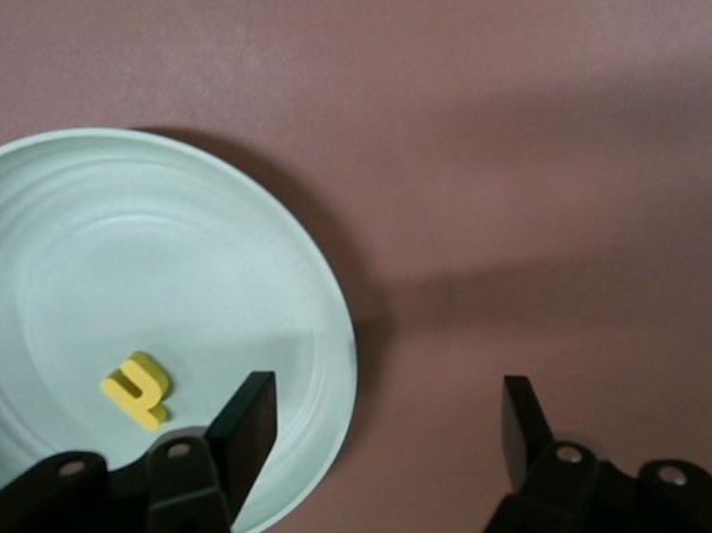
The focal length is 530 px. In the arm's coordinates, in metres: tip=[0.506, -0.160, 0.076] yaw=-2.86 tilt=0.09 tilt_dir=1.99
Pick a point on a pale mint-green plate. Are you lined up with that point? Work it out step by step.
Pale mint-green plate: pixel (65, 233)
Where the gripper would land: (397, 313)
Gap right in the picture ≈ -0.148 m
Gap up in the picture ≈ 0.044 m
Picture right, in the arm's axes = (cos(yaw), sin(yaw)) = (cos(-2.86), sin(-2.86)) = (-0.961, -0.278)
Picture up, in the arm's axes = (-sin(yaw), cos(yaw)) = (0.278, -0.961)
Move = gap right · picture right + gap up · picture up = -0.148 · (-0.961, -0.278) + 0.044 · (0.278, -0.961) = (0.154, -0.001) m
New position = tip + move = (0.506, -0.160) + (0.154, -0.001) = (0.660, -0.161) m
Distance to move = √(0.154² + (-0.001)²) = 0.154 m
Lined up (within 0.02 m)? 0.154 ≥ 0.02, so no
